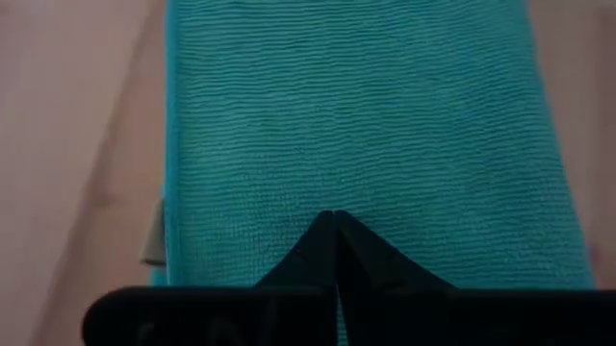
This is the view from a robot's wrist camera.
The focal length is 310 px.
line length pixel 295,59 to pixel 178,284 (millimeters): 94
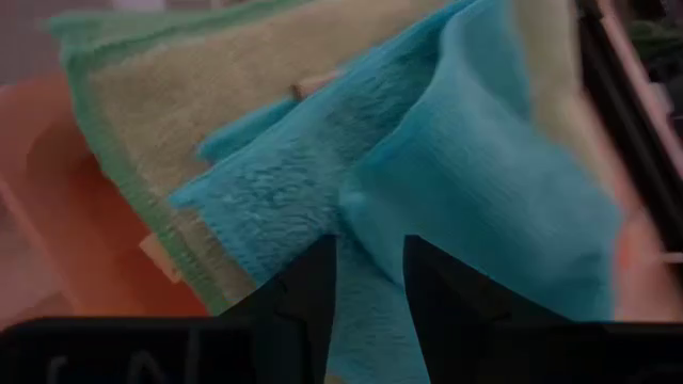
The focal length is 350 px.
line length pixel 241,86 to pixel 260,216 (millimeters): 39
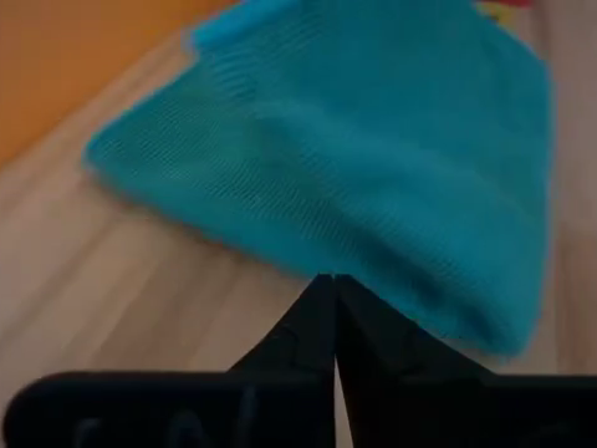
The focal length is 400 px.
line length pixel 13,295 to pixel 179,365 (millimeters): 52
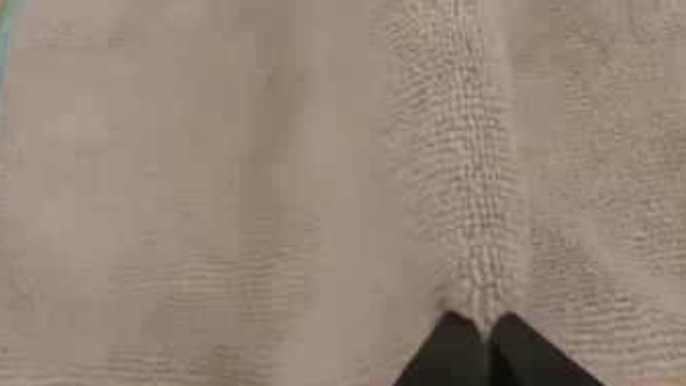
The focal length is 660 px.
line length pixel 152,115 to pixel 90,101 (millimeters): 21
